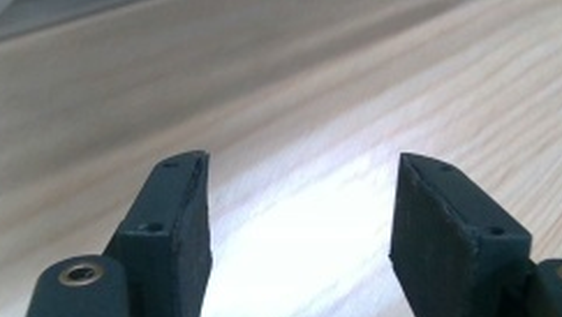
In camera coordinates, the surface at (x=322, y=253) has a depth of 5.9 in.
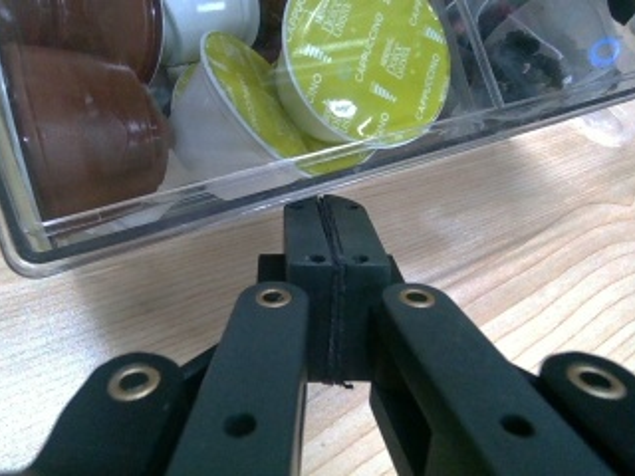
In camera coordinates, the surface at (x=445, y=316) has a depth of 2.9 in.
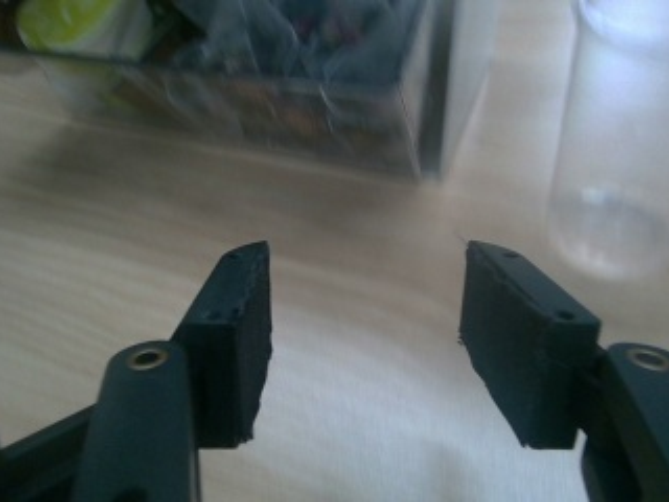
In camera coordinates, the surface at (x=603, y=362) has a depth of 2.7 in.
